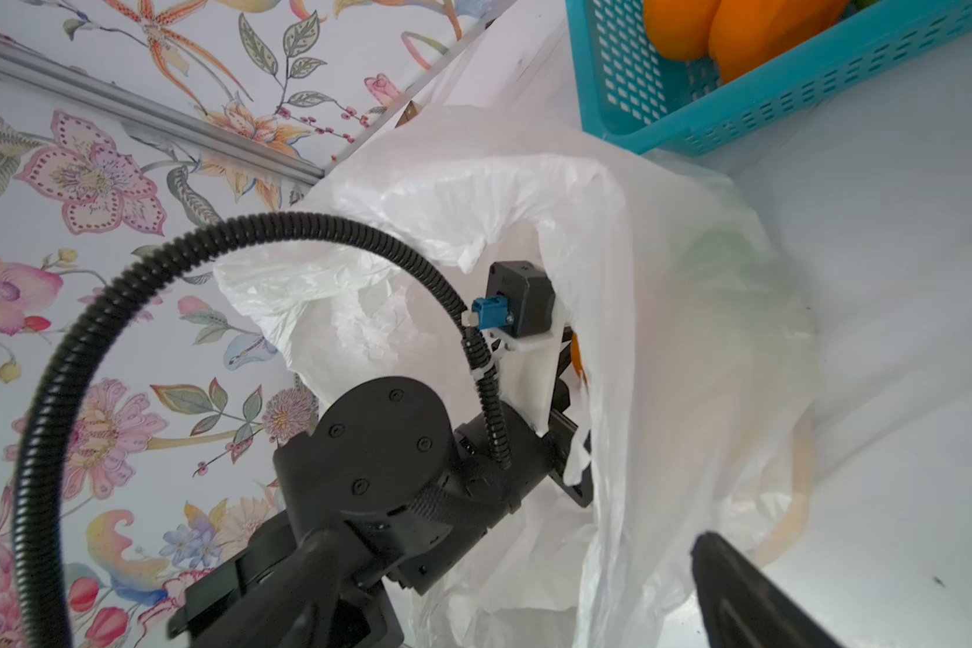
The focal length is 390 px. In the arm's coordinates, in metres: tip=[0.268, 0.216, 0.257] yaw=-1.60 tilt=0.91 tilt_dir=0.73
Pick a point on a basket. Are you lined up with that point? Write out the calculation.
Basket: at (651, 103)
Where the gripper would land, going straight down: (736, 447)
Offset right in the image ≈ -0.030 m
Offset up in the image ≈ 0.239 m
Image right, in the arm's axes = (cos(yaw), sin(yaw)) = (cos(-1.60), sin(-1.60)) = (-0.029, -1.000)
Image up, in the arm's axes = (-sin(yaw), cos(yaw)) = (1.000, -0.029)
Move = offset right · image right + offset up · image up = -0.030 · (-0.029, -1.000) + 0.239 · (1.000, -0.029) = (0.240, 0.023) m
New position = tip + move = (0.268, 0.216) + (0.240, 0.023) = (0.508, 0.239) m
Length of the move = √(0.240² + 0.023²) = 0.241 m
Lined up (within 0.02 m)? 0.241 ≥ 0.02, so no
